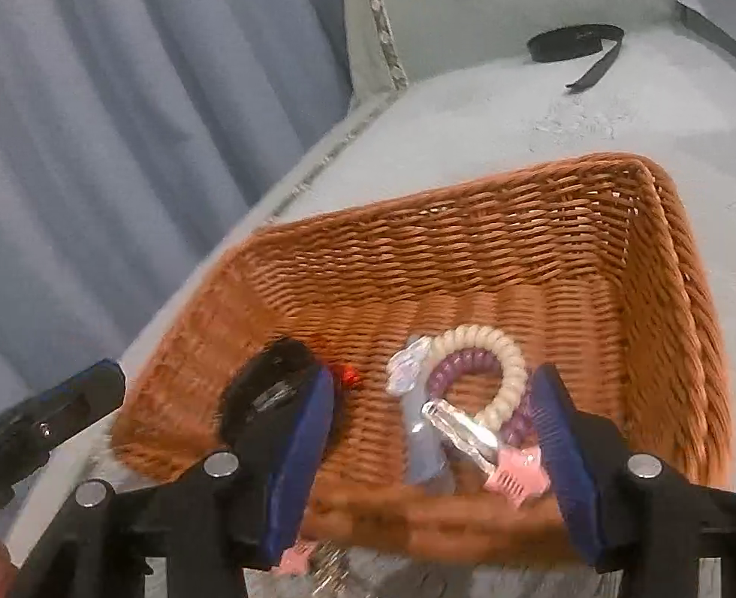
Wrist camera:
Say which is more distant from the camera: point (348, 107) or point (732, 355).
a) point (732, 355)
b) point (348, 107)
b)
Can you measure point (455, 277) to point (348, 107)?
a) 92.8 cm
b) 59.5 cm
a)
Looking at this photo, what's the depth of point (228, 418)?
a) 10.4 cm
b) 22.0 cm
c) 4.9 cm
b)
